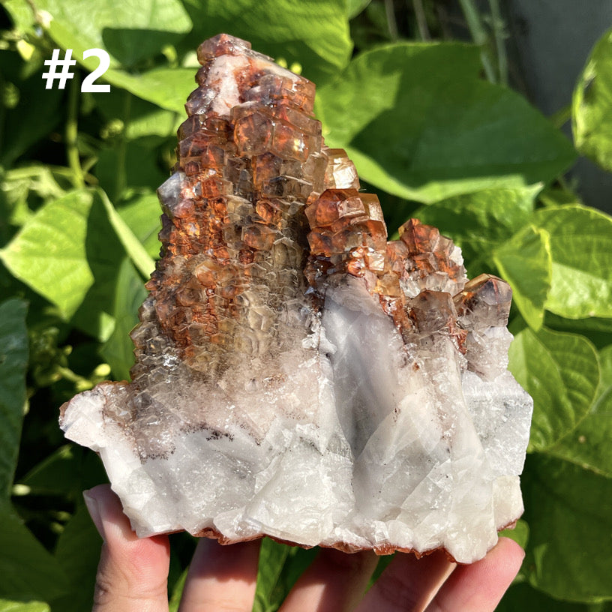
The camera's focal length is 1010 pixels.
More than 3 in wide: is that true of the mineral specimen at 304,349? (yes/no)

Yes.

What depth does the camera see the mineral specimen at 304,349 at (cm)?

22.7 cm.

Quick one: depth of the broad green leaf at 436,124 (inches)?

12.7 in.

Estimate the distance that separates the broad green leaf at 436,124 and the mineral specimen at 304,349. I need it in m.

0.124 m.

